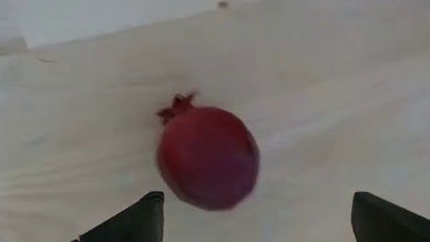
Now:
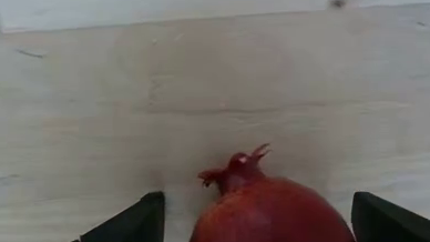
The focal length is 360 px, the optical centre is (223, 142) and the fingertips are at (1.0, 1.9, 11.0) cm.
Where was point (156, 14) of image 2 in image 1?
[118, 26]
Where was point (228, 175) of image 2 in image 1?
[173, 110]
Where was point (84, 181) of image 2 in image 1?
[88, 135]
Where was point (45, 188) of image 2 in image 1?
[64, 143]
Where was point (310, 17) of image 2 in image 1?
[209, 14]
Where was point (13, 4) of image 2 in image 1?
[32, 31]
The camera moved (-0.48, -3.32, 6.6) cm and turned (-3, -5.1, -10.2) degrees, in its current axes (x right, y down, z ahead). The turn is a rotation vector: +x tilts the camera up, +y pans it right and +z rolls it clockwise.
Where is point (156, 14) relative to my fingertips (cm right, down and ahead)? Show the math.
In image 1: (118, 26)
Lens distortion: small
Corrected for the turn = (118, 26) rotated by (3, 5.1, 10.2) degrees = (174, -7)
Parallax in y = -7 - 14 = -21 px
Pixels from centre = -7 - 142 = -149 px
Depth = (focal length * move down - pixels from centre * move ahead) / parallax = (360 * (-3.32) - (-149) * 6.6) / (-21) = (-1195.2 - (-983.4)) / (-21) = -211.8 / (-21) = 10.1 cm
Right of the camera = (x - centre x) * depth / focal length = (156 - 223) * 10.1 / 360 = -1.9 cm
Down from the camera = (y - centre y) * depth / focal length = (14 - 142) * 10.1 / 360 = -3.6 cm
From the fingertips = (right, down, depth) - fingertips = (-1.9, -3.6, 10.1) - (1.0, 1.9, 11.0) = (-2.9, -5.5, -0.9) cm
Between the fingers? no
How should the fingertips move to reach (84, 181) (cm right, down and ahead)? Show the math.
In image 1: (88, 135)
Lens distortion: small
Corrected for the turn = (88, 135) rotated by (3, 5.1, 10.2) degrees = (128, 96)
Parallax in y = 96 - 181 = -85 px
Pixels from centre = 96 - 142 = -46 px
Depth = (focal length * move down - pixels from centre * move ahead) / parallax = (360 * (-3.32) - (-46) * 6.6) / (-85) = (-1195.2 - (-303.6)) / (-85) = -891.6 / (-85) = 10.5 cm
Right of the camera = (x - centre x) * depth / focal length = (84 - 223) * 10.5 / 360 = -4.1 cm
Down from the camera = (y - centre y) * depth / focal length = (181 - 142) * 10.5 / 360 = 1.1 cm
From the fingertips = (right, down, depth) - fingertips = (-4.1, 1.1, 10.5) - (1.0, 1.9, 11.0) = (-5.1, -0.8, -0.5) cm
Between the fingers? no
